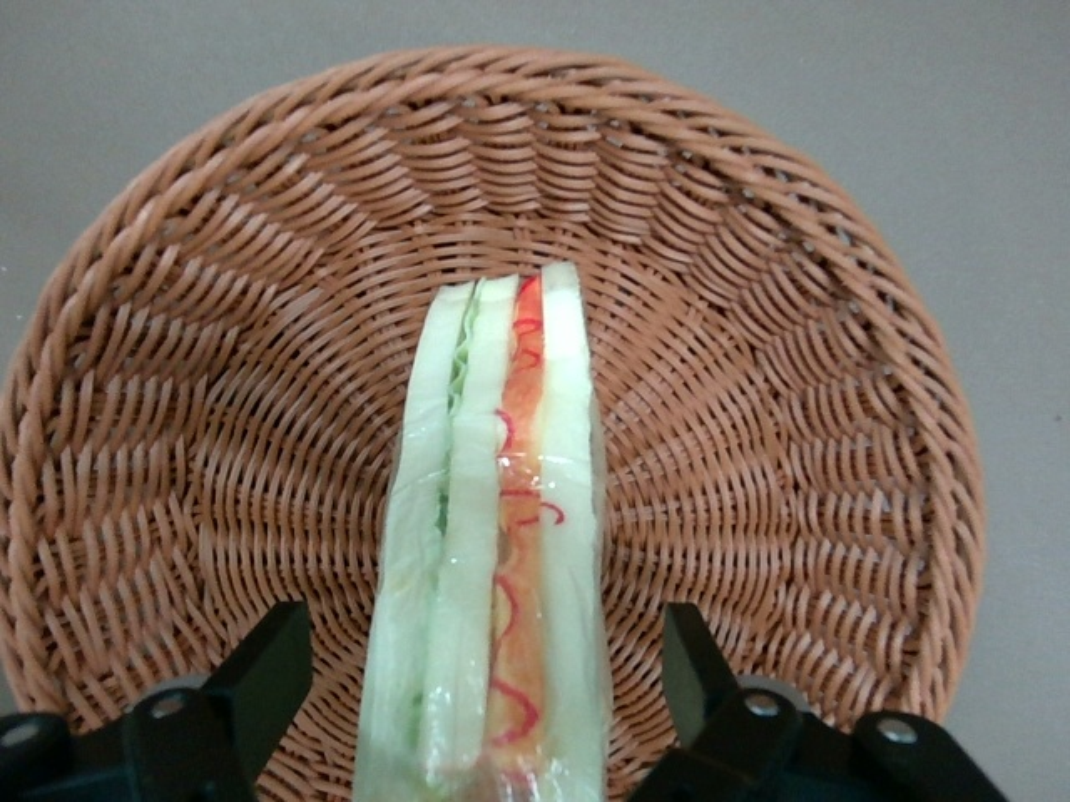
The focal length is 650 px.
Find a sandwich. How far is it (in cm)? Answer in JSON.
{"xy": [494, 552], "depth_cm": 14.1}
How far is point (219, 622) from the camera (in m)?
0.237
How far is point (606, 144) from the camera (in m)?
0.187
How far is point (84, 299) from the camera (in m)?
0.180
